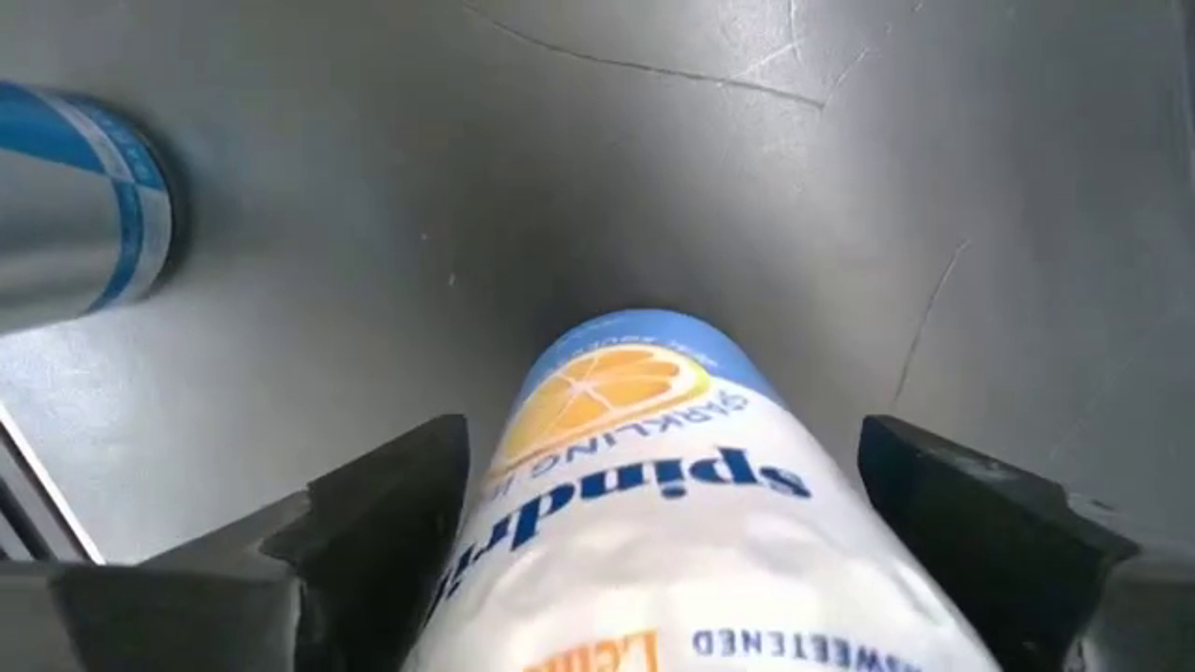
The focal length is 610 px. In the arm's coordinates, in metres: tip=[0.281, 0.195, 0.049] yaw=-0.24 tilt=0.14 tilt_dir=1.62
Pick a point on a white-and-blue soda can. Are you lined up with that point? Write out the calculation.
White-and-blue soda can: at (635, 465)
Going straight down, the gripper lands at: (649, 362)
Gap right in the picture: about -0.005 m
Gap up in the picture: about 0.011 m (measured parallel to the ground, though from here the point appears below the landing spot)
Picture right, in the arm's axes = (cos(yaw), sin(yaw)) = (cos(-0.24), sin(-0.24)) = (0.971, -0.238)
Picture up, in the arm's axes = (-sin(yaw), cos(yaw)) = (0.238, 0.971)
Move = gap right * picture right + gap up * picture up = -0.005 * (0.971, -0.238) + 0.011 * (0.238, 0.971) = (-0.002, 0.012) m
New position = tip + move = (0.281, 0.195) + (-0.002, 0.012) = (0.279, 0.207) m
Distance to move = sqrt((-0.002)^2 + 0.012^2) = 0.012 m
Lined up (within 0.02 m)? 0.012 < 0.02, so yes
